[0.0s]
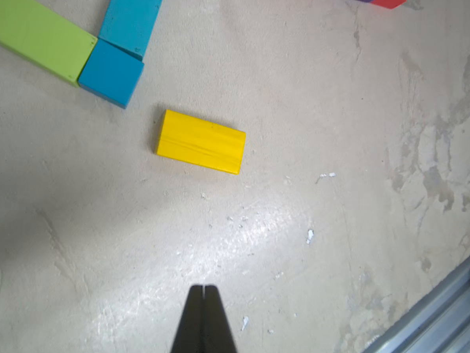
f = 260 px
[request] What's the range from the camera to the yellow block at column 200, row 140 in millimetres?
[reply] 177 mm.
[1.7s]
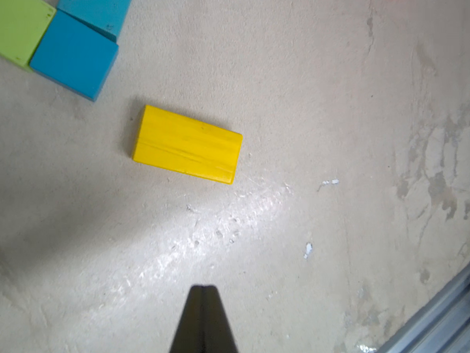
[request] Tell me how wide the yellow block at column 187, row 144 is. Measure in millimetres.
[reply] 28 mm.
